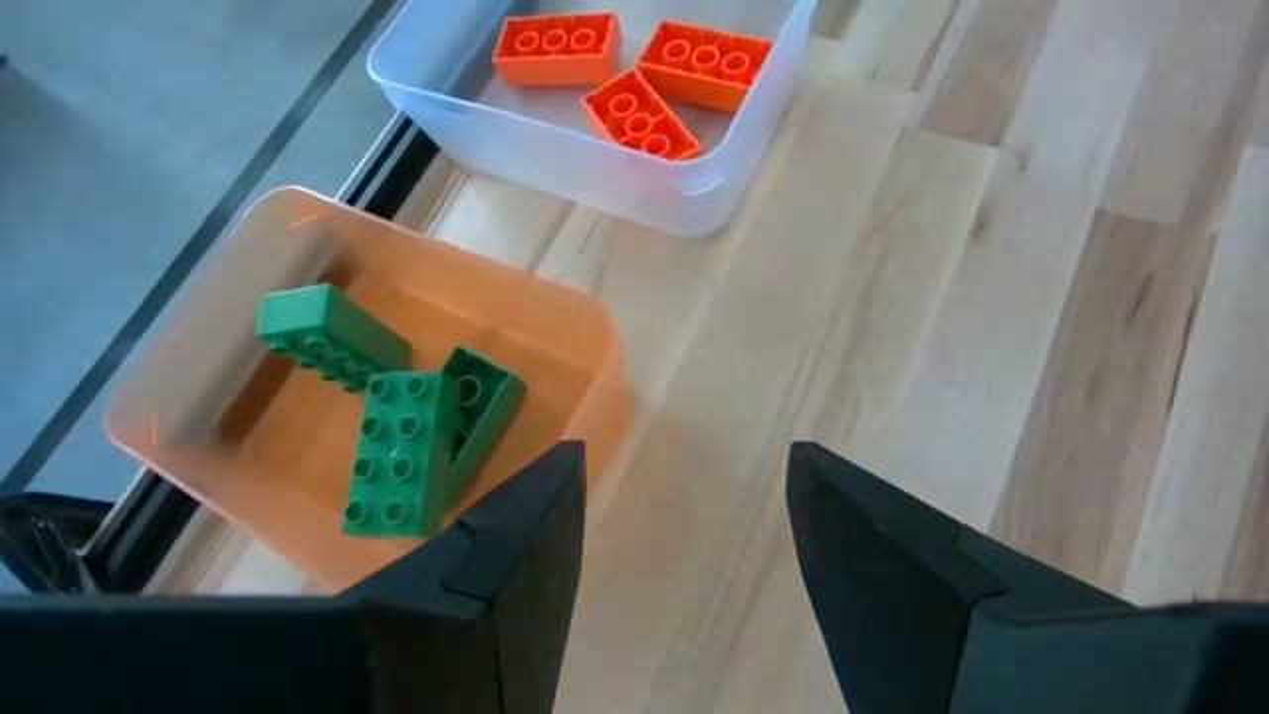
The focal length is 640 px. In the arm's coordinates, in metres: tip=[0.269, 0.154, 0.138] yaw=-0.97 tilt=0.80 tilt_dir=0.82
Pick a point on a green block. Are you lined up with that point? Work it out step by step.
Green block: at (314, 328)
Going straight down, the gripper lands at: (753, 573)
Offset right in the image ≈ -0.158 m
Offset up in the image ≈ 0.086 m
Image right, in the arm's axes = (cos(yaw), sin(yaw)) = (cos(-0.97), sin(-0.97)) = (0.565, -0.825)
Image up, in the arm's axes = (-sin(yaw), cos(yaw)) = (0.825, 0.565)
Move = offset right × image right + offset up × image up = -0.158 × (0.565, -0.825) + 0.086 × (0.825, 0.565) = (-0.018, 0.179) m
Goal = tip + move = (0.269, 0.154) + (-0.018, 0.179) = (0.251, 0.333) m
Distance to move = √((-0.018)² + 0.179²) = 0.180 m
Lined up (within 0.02 m)? 0.180 ≥ 0.02, so no
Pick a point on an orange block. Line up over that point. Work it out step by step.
Orange block: at (558, 50)
Going straight down, the gripper lands at: (753, 573)
Offset right in the image ≈ -0.081 m
Offset up in the image ≈ 0.262 m
Image right, in the arm's axes = (cos(yaw), sin(yaw)) = (cos(-0.97), sin(-0.97)) = (0.565, -0.825)
Image up, in the arm's axes = (-sin(yaw), cos(yaw)) = (0.825, 0.565)
Move = offset right × image right + offset up × image up = -0.081 × (0.565, -0.825) + 0.262 × (0.825, 0.565) = (0.170, 0.215) m
Goal = tip + move = (0.269, 0.154) + (0.170, 0.215) = (0.439, 0.369) m
Distance to move = √(0.170² + 0.215²) = 0.274 m
Already lined up (within 0.02 m)? 0.274 ≥ 0.02, so no
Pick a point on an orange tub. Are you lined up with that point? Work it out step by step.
Orange tub: at (234, 423)
Going straight down, the gripper lands at: (753, 573)
Offset right in the image ≈ -0.239 m
Offset up in the image ≈ 0.072 m
Image right, in the arm's axes = (cos(yaw), sin(yaw)) = (cos(-0.97), sin(-0.97)) = (0.565, -0.825)
Image up, in the arm's axes = (-sin(yaw), cos(yaw)) = (0.825, 0.565)
Move = offset right × image right + offset up × image up = -0.239 × (0.565, -0.825) + 0.072 × (0.825, 0.565) = (-0.076, 0.238) m
Goal = tip + move = (0.269, 0.154) + (-0.076, 0.238) = (0.193, 0.392) m
Distance to move = √((-0.076)² + 0.238²) = 0.250 m
Lined up (within 0.02 m)? 0.250 ≥ 0.02, so no
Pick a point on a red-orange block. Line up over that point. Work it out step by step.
Red-orange block: at (637, 119)
Going straight down, the gripper lands at: (753, 573)
Offset right in the image ≈ -0.039 m
Offset up in the image ≈ 0.206 m
Image right, in the arm's axes = (cos(yaw), sin(yaw)) = (cos(-0.97), sin(-0.97)) = (0.565, -0.825)
Image up, in the arm's axes = (-sin(yaw), cos(yaw)) = (0.825, 0.565)
Move = offset right × image right + offset up × image up = -0.039 × (0.565, -0.825) + 0.206 × (0.825, 0.565) = (0.148, 0.149) m
Goal = tip + move = (0.269, 0.154) + (0.148, 0.149) = (0.417, 0.303) m
Distance to move = √(0.148² + 0.149²) = 0.210 m
Already lined up (within 0.02 m)? 0.210 ≥ 0.02, so no
